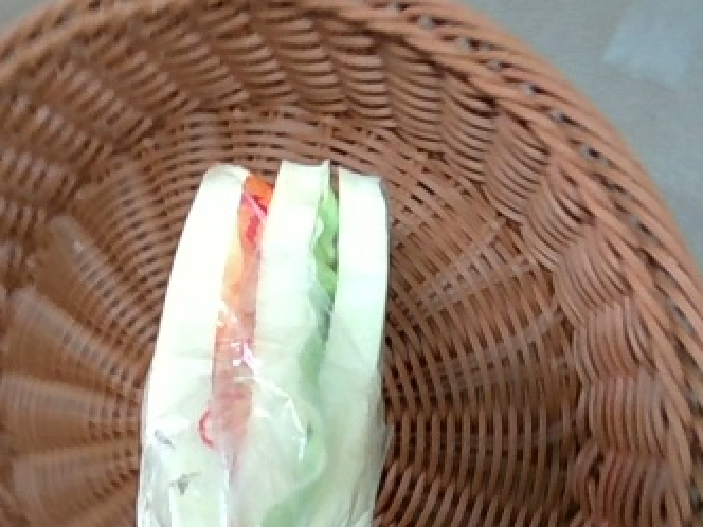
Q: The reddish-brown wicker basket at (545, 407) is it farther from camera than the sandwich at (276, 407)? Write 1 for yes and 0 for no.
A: 1
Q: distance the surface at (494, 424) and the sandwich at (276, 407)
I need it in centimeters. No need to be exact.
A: 12 centimeters.
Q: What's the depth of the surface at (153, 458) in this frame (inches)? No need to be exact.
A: 6 inches.
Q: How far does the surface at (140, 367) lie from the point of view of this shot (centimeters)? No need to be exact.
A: 30 centimeters.
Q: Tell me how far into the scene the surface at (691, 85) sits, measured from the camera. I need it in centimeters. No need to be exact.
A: 27 centimeters.
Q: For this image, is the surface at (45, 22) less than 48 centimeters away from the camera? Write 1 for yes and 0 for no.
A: 1
